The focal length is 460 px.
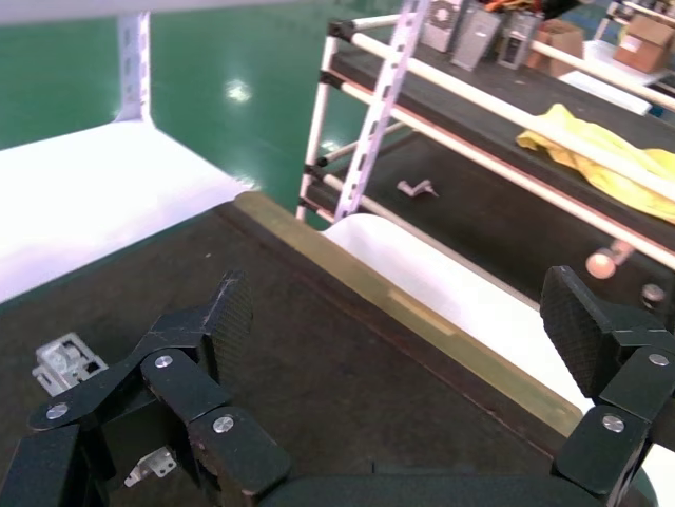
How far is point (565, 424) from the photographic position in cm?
40.1

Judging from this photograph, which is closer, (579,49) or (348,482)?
(348,482)

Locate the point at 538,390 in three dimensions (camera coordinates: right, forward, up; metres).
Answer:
(0.193, 0.425, -0.131)

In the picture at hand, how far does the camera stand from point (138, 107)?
0.84 m

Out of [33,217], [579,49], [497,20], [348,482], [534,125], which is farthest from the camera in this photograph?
[579,49]

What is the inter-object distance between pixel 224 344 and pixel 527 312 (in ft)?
1.73

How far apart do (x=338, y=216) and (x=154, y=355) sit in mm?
562

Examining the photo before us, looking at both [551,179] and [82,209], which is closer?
[82,209]

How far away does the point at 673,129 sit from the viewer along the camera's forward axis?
1.28 meters

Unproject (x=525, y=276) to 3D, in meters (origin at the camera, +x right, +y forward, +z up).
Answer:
(0.528, 1.251, -0.064)

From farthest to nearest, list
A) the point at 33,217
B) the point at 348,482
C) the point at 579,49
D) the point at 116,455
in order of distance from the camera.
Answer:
1. the point at 579,49
2. the point at 33,217
3. the point at 116,455
4. the point at 348,482

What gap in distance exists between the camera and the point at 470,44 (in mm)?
1261

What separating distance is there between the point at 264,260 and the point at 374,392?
177 mm

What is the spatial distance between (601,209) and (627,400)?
36.25 inches

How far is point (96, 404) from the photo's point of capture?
0.10 m

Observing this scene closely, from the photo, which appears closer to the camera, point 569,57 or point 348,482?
point 348,482

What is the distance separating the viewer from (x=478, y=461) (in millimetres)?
362

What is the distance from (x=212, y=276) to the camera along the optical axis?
0.45 meters

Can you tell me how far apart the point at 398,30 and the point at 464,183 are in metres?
1.08

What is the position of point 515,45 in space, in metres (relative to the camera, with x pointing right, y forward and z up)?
(0.543, 1.365, 0.633)

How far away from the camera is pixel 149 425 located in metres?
0.10

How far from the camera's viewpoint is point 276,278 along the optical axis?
0.47 m

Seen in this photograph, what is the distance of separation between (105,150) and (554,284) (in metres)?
0.75
